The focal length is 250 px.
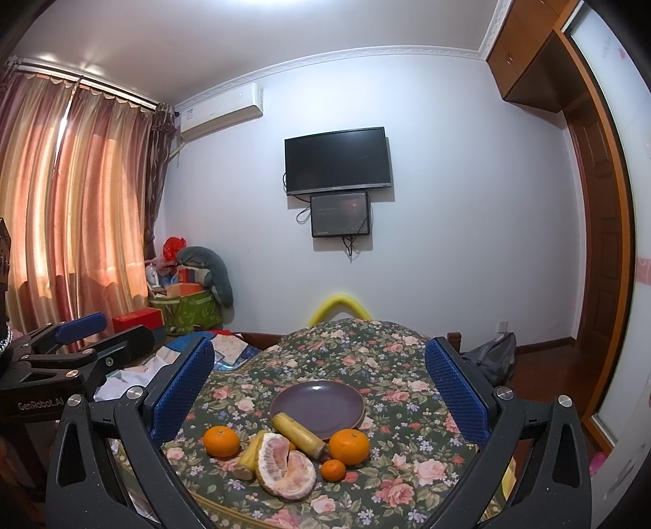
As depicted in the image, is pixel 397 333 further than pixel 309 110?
No

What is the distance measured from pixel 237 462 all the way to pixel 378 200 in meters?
1.63

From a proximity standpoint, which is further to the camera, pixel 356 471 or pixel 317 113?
pixel 317 113

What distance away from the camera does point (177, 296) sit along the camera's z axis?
1619mm

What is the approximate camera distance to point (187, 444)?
32.8 cm

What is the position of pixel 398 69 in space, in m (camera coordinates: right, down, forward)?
(0.638, -1.587, 1.448)

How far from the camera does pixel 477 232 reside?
1479 millimetres

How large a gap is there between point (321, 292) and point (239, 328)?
2.610ft

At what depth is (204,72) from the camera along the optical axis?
154.8 cm

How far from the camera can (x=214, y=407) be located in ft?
1.49

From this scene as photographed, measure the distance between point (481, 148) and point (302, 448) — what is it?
1982 millimetres

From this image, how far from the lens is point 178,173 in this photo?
204.8 centimetres

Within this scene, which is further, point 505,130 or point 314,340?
point 505,130

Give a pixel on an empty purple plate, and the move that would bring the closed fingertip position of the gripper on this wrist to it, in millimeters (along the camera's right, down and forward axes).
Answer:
(318, 403), offset (1, 258, 370)

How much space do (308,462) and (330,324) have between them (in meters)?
0.67

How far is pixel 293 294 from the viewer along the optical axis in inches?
73.59

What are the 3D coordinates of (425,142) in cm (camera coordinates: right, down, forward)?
(75.5, -89.5, 149.6)

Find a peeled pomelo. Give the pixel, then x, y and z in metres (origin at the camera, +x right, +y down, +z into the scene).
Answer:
[284,465], at (-0.050, 0.295, 0.294)

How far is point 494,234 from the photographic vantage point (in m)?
1.44
